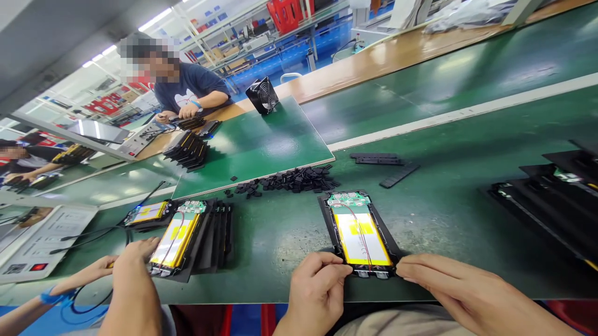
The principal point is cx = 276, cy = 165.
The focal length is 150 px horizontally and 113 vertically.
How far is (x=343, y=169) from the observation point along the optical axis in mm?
397

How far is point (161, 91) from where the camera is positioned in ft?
3.413

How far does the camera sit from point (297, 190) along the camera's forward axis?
403 mm

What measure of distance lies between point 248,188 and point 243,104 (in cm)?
109.8

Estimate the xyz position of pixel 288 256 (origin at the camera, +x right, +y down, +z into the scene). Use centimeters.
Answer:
(2.5, 25.9, 31.3)

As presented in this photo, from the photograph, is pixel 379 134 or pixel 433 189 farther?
pixel 379 134

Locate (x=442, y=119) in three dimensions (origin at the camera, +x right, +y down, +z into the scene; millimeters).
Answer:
(436, -162, 384)

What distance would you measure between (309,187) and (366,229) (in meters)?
0.169

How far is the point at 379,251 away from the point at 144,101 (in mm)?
4382

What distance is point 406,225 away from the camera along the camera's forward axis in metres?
0.279

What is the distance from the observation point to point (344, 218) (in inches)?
10.91

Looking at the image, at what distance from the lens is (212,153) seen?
685mm

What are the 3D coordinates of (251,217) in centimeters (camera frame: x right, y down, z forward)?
(-7.1, 18.8, 40.4)

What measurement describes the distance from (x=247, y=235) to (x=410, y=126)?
1.928 feet

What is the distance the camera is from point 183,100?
1053 millimetres

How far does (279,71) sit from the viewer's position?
4607mm

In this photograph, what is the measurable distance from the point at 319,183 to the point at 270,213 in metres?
0.169

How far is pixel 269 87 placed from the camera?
67.9 centimetres

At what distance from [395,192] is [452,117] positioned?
320 mm
